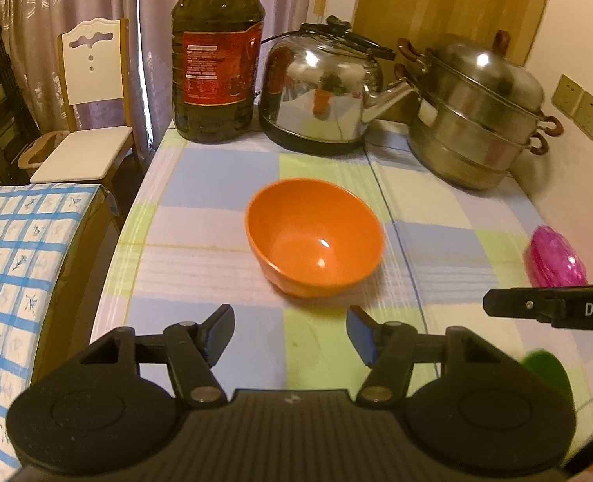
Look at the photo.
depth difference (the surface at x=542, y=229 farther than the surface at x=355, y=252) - 0.082m
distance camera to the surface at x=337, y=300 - 0.340m
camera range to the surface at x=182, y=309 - 0.299m
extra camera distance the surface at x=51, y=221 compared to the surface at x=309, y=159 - 0.135m
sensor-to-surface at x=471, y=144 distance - 0.453m
